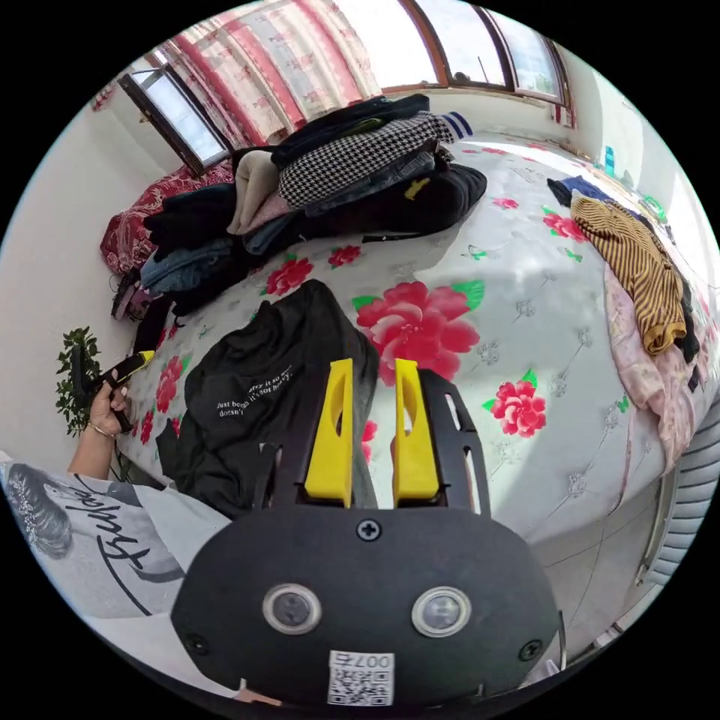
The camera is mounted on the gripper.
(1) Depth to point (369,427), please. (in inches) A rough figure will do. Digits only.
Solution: 12
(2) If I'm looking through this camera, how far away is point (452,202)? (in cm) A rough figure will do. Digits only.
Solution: 34
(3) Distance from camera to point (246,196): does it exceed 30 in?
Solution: Nope.
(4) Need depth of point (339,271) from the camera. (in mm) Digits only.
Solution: 465
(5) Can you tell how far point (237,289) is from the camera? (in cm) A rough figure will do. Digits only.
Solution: 60
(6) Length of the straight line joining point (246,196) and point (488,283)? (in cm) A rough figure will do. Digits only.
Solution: 68
